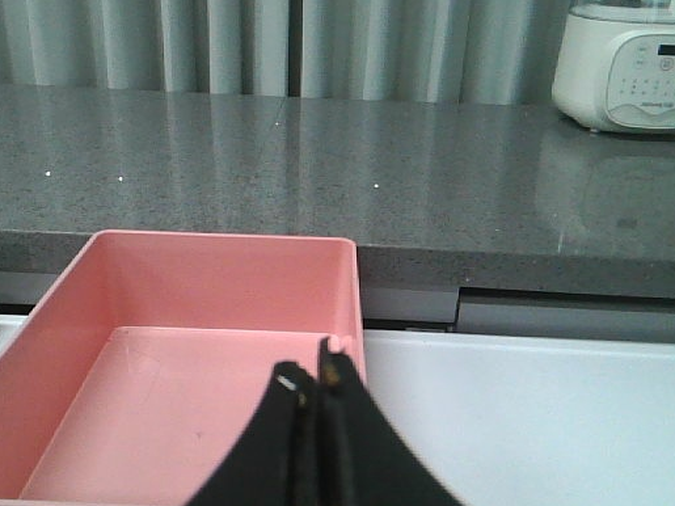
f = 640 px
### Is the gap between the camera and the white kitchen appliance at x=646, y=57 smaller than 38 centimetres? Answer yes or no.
no

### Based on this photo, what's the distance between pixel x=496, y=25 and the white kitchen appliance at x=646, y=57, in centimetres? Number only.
30.8

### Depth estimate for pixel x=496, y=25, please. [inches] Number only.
45.7

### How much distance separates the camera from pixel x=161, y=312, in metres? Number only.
0.616

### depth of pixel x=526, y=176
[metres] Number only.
0.817

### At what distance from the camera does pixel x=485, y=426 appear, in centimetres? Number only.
53.3

